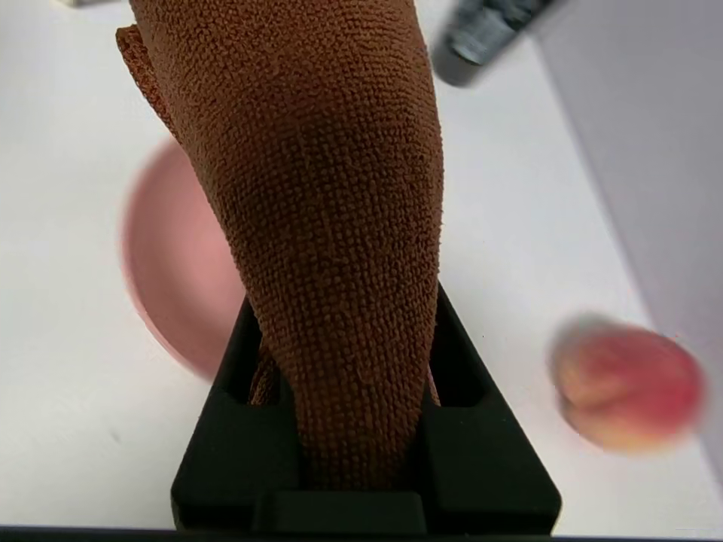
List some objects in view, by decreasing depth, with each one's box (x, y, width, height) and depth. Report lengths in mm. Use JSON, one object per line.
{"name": "red peach", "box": [554, 325, 151, 127], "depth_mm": 278}
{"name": "pink plate", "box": [122, 142, 123, 237], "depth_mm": 267}

